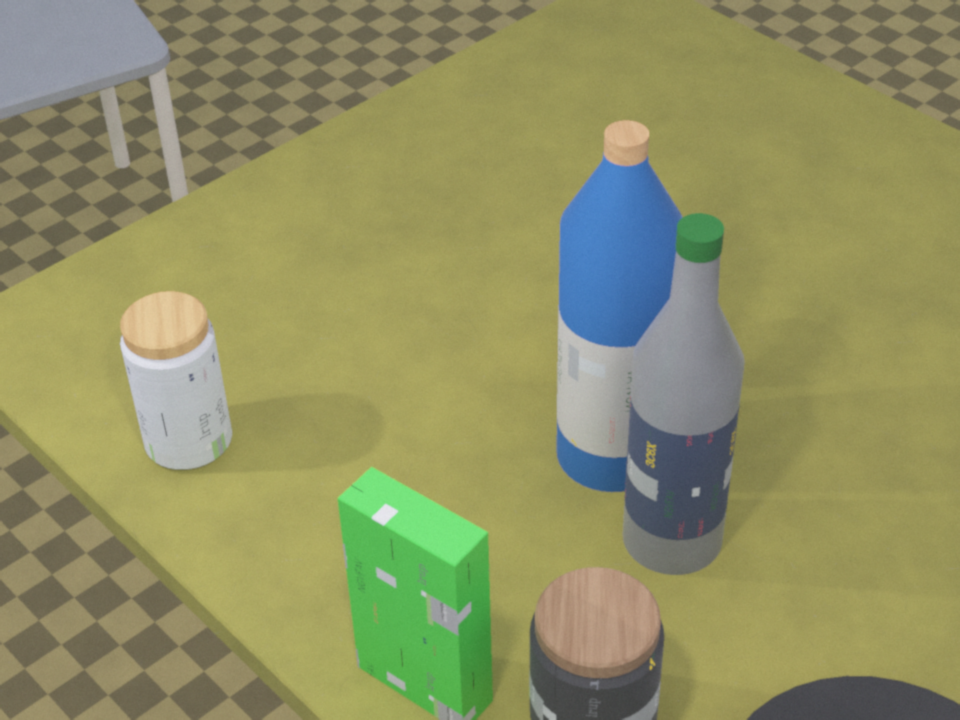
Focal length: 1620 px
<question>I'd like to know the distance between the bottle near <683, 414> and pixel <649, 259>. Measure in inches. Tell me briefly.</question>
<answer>About 4.3 in.</answer>
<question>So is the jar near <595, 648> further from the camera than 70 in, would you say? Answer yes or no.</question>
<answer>No</answer>
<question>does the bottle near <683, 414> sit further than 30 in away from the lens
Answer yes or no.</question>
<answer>Yes</answer>
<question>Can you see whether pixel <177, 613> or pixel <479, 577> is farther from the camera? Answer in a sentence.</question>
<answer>Pixel <177, 613> lies farther out.</answer>
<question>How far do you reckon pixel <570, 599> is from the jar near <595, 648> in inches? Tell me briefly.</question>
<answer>Around 1.6 in.</answer>
